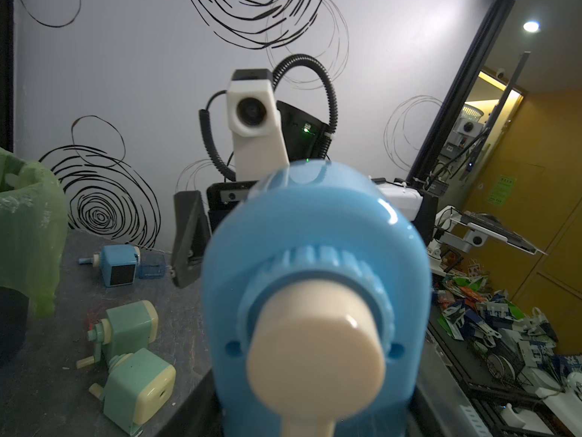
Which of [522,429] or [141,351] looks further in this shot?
[522,429]

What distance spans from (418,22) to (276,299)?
30.77 inches

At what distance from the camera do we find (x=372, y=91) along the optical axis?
25.36 inches

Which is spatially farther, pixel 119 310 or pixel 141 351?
pixel 119 310

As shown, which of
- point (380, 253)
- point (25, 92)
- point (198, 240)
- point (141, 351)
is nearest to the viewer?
point (380, 253)

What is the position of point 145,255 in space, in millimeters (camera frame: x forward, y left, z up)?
(672, 367, -88)

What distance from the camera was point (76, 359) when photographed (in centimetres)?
41.3

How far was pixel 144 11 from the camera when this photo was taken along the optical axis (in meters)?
0.587

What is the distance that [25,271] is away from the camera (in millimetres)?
321

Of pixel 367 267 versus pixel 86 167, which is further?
pixel 86 167

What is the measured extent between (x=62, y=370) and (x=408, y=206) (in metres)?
0.588

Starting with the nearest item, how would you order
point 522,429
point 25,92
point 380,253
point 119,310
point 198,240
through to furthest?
point 380,253
point 198,240
point 119,310
point 522,429
point 25,92

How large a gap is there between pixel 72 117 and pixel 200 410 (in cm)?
81.3

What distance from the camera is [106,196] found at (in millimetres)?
717

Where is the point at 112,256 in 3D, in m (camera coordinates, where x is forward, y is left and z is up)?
(0.551, 0.367, -0.075)

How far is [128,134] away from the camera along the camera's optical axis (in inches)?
26.32

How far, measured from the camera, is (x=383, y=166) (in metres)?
0.708

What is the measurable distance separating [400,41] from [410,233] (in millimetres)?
732

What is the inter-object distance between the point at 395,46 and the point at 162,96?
0.585 metres

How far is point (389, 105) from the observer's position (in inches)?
25.81

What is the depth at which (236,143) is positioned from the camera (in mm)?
209

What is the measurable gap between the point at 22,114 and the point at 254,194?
88.2cm

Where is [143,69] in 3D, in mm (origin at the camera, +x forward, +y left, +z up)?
(622, 340, 326)
